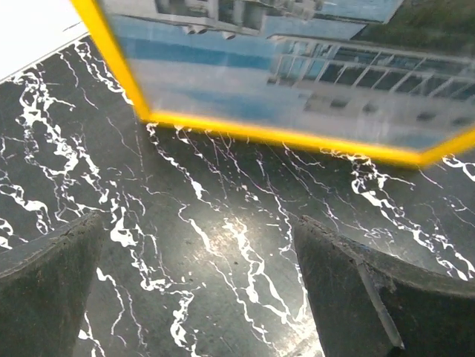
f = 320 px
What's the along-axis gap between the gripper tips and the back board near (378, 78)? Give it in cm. 19.7
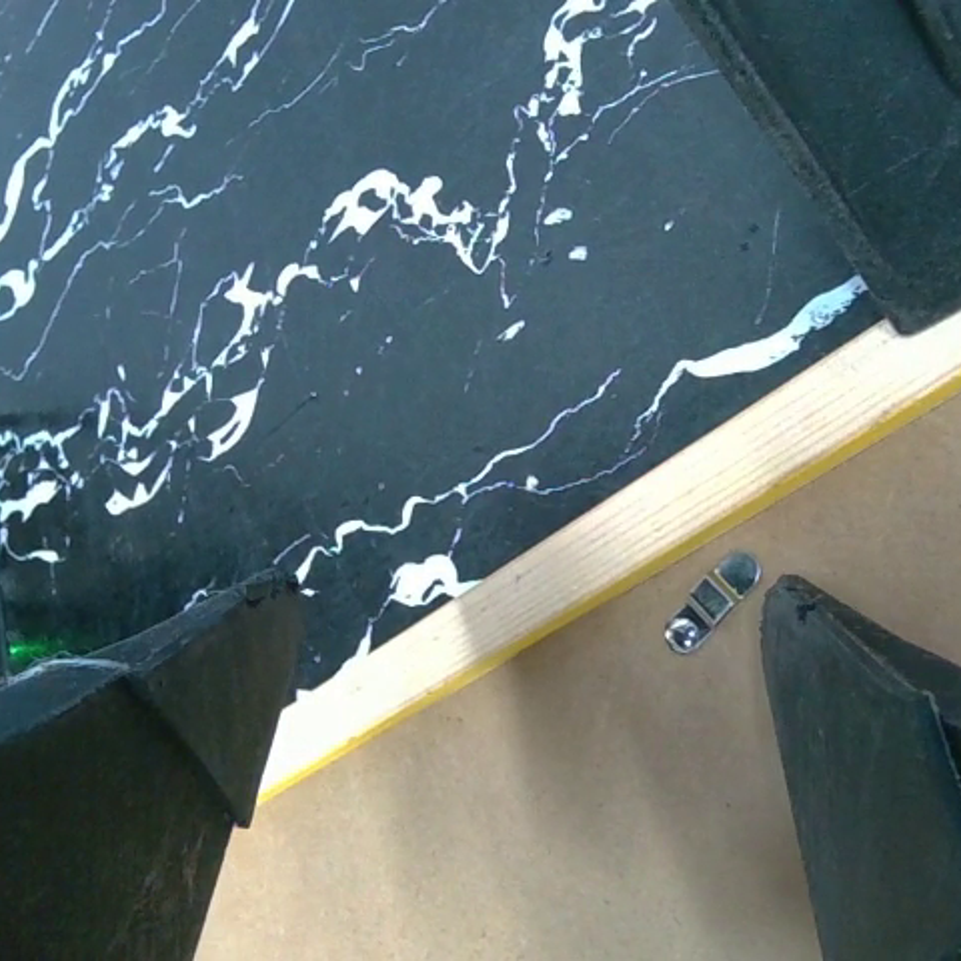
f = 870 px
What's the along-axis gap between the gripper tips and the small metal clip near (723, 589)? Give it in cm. 0.6
